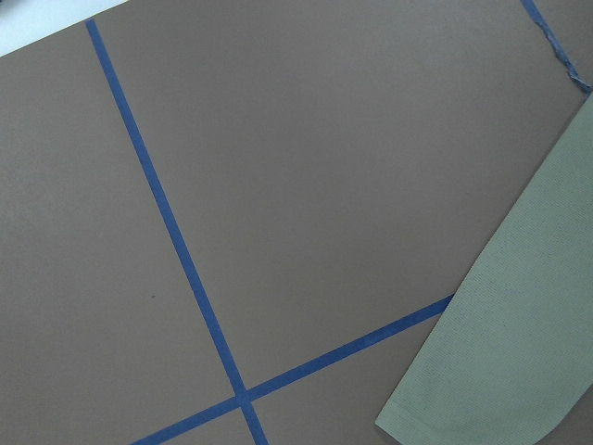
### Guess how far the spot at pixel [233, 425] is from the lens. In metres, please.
Roughly 0.367 m.

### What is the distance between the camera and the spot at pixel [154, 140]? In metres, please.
About 0.411 m.

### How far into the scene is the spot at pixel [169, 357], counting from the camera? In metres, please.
It's about 0.378 m away.

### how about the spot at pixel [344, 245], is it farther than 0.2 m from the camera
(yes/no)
Yes

